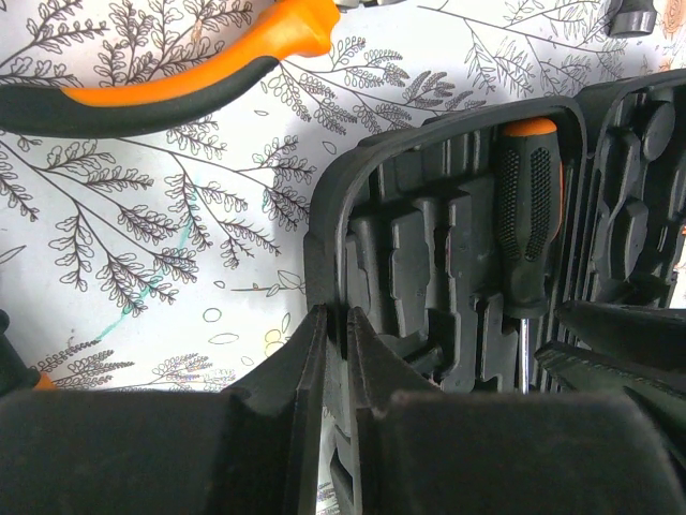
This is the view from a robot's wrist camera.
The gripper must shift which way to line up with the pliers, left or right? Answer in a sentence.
To bring the tool in line with the pliers, nudge it left.

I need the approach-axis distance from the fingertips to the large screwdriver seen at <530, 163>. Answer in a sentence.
To be level with the large screwdriver seen at <530, 163>, the gripper must still advance 7 cm.

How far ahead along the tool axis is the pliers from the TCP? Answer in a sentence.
Only counting the approach direction, the pliers are forward of the fingertip plane by 4 cm.

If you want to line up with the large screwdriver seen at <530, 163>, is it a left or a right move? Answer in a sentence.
The lateral correction needed for the large screwdriver seen at <530, 163> is to the right.

